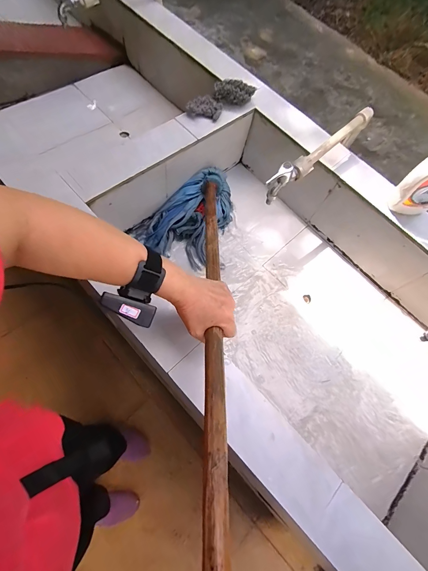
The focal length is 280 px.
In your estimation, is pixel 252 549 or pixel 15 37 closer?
pixel 15 37

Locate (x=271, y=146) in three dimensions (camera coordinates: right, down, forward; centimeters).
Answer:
(16.2, -39.1, 79.3)

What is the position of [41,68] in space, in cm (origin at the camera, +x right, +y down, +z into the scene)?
(-53.6, -67.4, 87.7)

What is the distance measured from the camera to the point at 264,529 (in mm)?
1020

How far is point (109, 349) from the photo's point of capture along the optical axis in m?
1.18

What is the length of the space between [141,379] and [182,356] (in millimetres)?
779

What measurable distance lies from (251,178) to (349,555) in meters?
0.87

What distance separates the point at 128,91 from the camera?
983 millimetres

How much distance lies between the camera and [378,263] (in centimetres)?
73.5

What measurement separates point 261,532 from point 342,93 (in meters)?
2.81

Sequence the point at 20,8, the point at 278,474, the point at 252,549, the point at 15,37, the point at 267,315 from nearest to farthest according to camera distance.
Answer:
the point at 278,474
the point at 267,315
the point at 15,37
the point at 252,549
the point at 20,8

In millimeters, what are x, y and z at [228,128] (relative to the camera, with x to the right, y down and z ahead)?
(37, -395, 709)

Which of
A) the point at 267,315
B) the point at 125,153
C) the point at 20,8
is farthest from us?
the point at 20,8

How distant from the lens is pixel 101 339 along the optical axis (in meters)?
1.18

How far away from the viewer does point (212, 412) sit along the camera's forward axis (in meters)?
0.30

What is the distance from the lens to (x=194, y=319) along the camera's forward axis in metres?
0.39

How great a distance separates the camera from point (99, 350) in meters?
1.18

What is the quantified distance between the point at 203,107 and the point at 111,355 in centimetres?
96.5

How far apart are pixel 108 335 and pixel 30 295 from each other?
1.124 ft

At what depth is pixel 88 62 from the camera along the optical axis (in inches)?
37.57

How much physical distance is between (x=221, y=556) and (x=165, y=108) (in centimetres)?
113.8

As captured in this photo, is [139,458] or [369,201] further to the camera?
[139,458]

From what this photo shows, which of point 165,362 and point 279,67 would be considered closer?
point 165,362
